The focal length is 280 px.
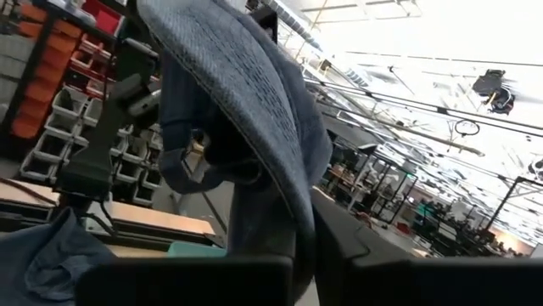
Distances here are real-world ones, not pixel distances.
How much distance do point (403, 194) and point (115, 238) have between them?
198.42 inches

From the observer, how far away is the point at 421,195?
4.747 meters

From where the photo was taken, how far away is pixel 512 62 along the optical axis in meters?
3.400

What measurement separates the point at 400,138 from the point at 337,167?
1271 millimetres

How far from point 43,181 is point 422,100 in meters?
5.116

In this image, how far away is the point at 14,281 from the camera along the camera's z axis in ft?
1.279

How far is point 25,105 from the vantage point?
205.3 centimetres

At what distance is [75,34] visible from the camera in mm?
2004

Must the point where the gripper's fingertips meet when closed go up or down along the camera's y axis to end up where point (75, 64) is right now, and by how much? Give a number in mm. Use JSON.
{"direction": "up", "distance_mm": 650}

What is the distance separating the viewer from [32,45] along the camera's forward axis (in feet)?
6.576

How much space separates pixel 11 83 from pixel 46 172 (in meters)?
0.785

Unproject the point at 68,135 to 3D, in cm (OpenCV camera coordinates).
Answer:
(-136.3, -12.8, 181.4)

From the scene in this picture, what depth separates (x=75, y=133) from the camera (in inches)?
72.66

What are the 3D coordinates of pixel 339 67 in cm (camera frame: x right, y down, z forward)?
(120.7, -156.5, 492.9)

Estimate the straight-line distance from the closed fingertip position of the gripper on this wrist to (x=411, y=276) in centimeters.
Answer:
7.4

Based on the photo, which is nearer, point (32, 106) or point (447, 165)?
point (32, 106)

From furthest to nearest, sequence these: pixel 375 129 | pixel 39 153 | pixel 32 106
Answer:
pixel 375 129
pixel 32 106
pixel 39 153

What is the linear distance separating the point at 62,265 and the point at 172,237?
258 mm

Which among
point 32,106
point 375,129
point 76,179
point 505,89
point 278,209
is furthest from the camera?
point 375,129

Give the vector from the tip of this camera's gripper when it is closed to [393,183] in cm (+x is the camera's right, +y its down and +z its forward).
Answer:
(215.3, 49.1, 480.4)

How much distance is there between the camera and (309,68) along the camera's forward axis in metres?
4.891

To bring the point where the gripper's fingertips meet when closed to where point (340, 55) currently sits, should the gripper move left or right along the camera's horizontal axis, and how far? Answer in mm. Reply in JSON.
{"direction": "right", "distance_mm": 1210}

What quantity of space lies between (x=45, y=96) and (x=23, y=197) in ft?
6.618

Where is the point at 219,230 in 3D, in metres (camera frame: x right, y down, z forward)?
(-0.535, 0.760, 2.748)

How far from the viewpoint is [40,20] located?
2018 mm

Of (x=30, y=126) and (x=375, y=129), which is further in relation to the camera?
(x=375, y=129)

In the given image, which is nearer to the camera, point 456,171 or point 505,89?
point 505,89
